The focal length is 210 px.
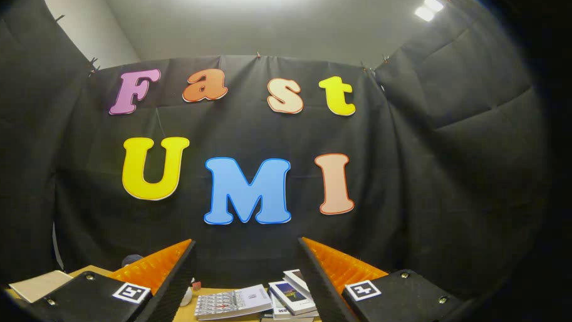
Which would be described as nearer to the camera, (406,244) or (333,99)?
(406,244)

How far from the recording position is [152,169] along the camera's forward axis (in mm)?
725

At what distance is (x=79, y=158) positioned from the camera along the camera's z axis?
622mm

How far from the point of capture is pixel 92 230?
1.878ft

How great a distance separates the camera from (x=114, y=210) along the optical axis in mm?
634

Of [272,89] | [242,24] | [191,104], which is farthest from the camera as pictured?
[242,24]

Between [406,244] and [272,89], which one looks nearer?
[406,244]

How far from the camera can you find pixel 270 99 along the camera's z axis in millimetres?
929

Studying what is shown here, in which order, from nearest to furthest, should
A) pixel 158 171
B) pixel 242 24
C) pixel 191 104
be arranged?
1. pixel 158 171
2. pixel 191 104
3. pixel 242 24

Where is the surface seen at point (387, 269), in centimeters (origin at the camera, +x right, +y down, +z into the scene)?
(52.0, 58.1, 76.7)

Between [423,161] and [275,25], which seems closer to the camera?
[423,161]

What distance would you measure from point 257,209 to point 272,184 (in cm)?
13.2

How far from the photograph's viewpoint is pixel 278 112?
918mm

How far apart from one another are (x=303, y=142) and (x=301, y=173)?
0.523ft

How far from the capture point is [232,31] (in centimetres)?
166.0

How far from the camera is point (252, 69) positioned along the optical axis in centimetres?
96.8

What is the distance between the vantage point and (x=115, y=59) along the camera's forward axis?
49.49 inches

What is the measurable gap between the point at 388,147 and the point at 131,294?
40.04 inches

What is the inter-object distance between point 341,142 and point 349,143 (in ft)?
0.127

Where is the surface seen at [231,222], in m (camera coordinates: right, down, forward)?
(-0.205, 0.276, 0.750)

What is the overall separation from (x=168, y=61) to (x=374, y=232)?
1.463m

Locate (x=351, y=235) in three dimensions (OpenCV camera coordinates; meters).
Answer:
(0.310, 0.376, 0.844)

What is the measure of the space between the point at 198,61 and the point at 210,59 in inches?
2.63
